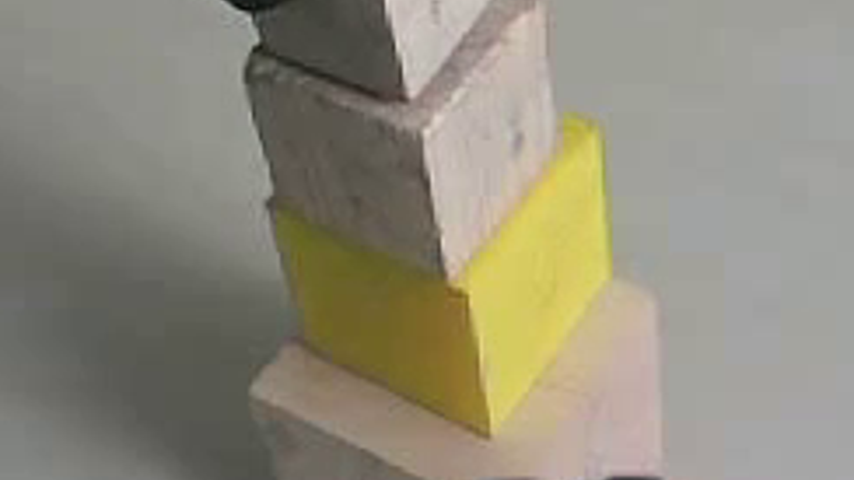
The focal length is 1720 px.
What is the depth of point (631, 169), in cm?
61.4
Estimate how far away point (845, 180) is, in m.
0.60
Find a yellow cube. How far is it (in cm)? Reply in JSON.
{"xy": [467, 345], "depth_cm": 41.2}
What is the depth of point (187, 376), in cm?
56.8
